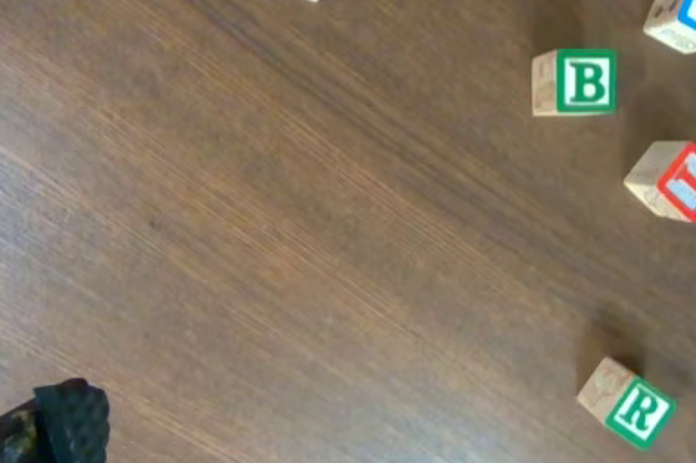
How much is the width of the green-edged block at x=642, y=411? Measure in centimetres. Answer: 2.8 centimetres
For this image, determine the depth of the green-edged block at x=642, y=411. Measure in centimetres. Answer: 29.9 centimetres
